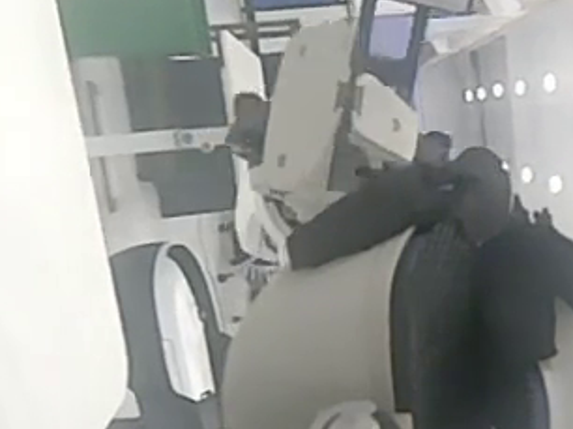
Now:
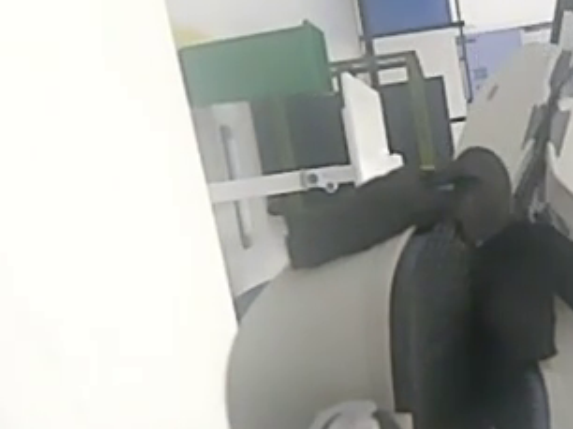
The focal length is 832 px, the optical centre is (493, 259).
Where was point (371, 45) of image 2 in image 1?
[253, 15]
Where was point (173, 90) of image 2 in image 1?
out of view
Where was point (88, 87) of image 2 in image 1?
out of view
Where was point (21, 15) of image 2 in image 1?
out of view
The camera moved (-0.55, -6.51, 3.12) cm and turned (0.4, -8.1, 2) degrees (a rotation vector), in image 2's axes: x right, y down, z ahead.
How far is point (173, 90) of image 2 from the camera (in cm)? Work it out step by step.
In image 1: out of view, so can't triangulate
Estimated depth ~ 77.4 cm
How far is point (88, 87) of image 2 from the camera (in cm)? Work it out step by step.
In image 1: out of view, so can't triangulate
Estimated depth ~ 60.4 cm
